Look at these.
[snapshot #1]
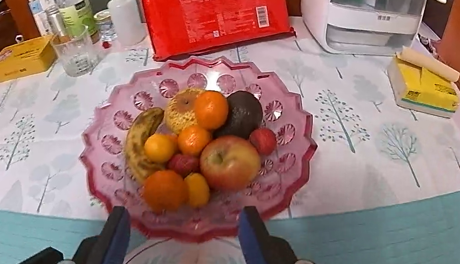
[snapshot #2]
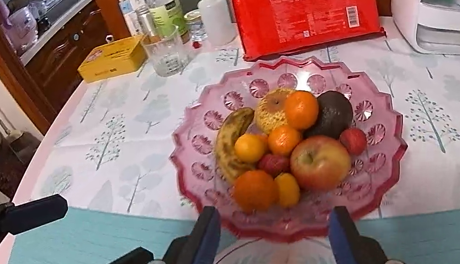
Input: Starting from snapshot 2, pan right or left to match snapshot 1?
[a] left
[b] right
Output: b
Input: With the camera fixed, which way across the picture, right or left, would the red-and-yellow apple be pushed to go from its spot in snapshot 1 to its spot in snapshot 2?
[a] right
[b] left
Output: a
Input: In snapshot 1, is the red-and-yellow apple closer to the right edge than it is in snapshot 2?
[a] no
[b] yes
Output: a
